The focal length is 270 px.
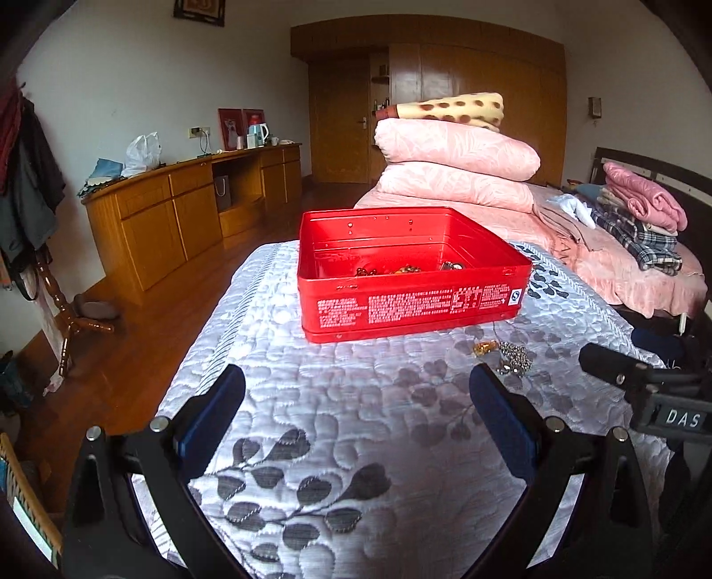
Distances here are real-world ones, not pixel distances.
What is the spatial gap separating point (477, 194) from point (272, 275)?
0.870 metres

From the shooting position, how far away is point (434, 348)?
24.9 centimetres

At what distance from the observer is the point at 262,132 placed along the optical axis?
201.3cm

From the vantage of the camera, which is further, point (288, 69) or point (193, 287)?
point (288, 69)

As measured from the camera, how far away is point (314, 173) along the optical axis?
12.995 feet

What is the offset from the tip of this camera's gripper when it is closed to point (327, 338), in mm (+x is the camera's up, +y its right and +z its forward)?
(-8, -29, 122)

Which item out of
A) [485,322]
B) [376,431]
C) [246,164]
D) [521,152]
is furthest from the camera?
[246,164]

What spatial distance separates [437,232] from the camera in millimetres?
456

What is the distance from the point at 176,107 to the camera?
140.8 cm

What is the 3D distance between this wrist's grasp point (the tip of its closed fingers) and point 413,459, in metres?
0.087

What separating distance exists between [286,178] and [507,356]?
2.711m

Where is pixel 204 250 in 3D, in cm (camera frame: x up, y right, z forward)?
(27.7, -102.1, 159.6)

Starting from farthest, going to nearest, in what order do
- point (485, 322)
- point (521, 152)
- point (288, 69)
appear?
point (288, 69), point (521, 152), point (485, 322)

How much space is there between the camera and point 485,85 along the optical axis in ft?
7.740

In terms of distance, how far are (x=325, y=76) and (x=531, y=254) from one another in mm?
4203

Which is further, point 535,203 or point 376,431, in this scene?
point 535,203

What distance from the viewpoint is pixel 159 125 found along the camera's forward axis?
1.325m

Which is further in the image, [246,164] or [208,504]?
[246,164]

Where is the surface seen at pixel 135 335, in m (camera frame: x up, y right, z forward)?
(-0.205, -1.081, 0.988)

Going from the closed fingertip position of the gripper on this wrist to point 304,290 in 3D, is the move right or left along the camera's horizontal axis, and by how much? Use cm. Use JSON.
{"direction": "left", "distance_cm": 4.4}

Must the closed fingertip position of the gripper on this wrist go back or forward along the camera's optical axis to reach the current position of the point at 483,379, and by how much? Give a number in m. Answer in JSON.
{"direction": "back", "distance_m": 0.035}

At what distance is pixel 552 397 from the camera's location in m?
0.183

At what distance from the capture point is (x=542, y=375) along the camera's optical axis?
20.6 cm

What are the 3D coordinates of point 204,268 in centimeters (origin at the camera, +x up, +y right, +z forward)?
(15.2, -97.3, 154.3)

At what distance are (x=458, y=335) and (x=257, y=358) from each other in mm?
197

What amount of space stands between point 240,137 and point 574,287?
242.2 cm

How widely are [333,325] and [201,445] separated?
0.185 metres
